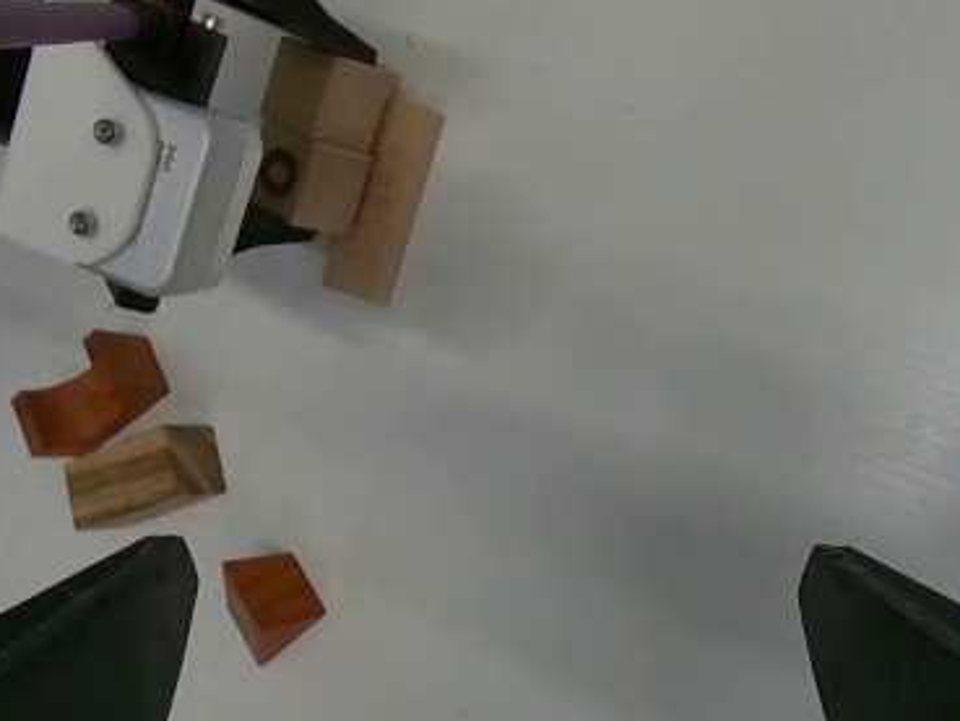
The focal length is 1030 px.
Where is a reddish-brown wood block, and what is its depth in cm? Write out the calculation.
Position in the image: (271, 594)
Opposite edges: (249, 561), (293, 638)
Apparent size = √((293 - 249)² + (638 - 561)²) = 89 px
Real size ≈ 3.4 cm
Distance = focal length · real size / apparent size = 1030 · 3.4 / 89 = 39.3 cm
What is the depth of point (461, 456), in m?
0.38
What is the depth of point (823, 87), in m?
0.33
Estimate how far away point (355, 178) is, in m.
0.38
